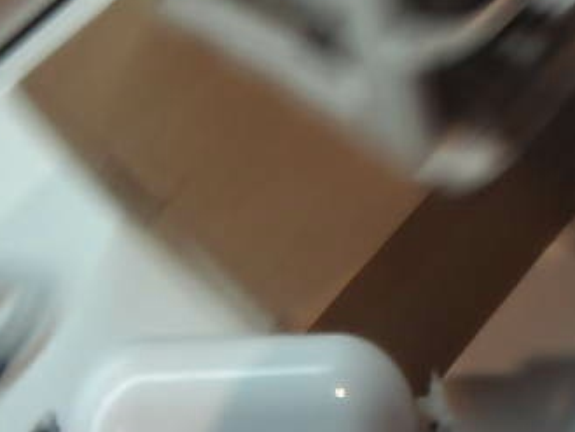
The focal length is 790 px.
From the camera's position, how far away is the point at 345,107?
230mm

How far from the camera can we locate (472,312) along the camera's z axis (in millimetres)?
281

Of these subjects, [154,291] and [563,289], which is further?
[154,291]

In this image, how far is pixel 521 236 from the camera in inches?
11.06

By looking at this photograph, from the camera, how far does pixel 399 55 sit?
0.179 meters

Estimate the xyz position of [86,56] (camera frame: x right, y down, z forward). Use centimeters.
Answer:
(-7.6, -6.0, 29.9)

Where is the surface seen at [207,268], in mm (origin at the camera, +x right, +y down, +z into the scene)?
(-25, 16, 250)

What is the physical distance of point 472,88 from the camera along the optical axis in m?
0.215

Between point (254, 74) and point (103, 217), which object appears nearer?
point (254, 74)

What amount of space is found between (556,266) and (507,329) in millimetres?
31

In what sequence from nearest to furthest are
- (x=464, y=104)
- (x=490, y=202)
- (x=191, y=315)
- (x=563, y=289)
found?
(x=464, y=104) < (x=490, y=202) < (x=563, y=289) < (x=191, y=315)

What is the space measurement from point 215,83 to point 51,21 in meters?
0.249

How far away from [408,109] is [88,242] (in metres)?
0.220

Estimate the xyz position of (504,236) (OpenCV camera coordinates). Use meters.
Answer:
(0.074, 0.007, 0.271)

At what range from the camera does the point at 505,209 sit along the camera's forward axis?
0.853 feet

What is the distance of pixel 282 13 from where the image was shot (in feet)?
0.811

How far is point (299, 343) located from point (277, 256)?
0.128m

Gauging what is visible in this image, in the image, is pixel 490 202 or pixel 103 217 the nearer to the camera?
pixel 490 202

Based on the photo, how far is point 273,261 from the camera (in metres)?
0.226

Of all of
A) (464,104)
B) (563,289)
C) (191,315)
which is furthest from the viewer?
(191,315)

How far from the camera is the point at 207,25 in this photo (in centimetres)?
27.3

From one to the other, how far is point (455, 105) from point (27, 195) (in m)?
0.264

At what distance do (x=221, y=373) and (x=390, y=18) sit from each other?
0.107 metres
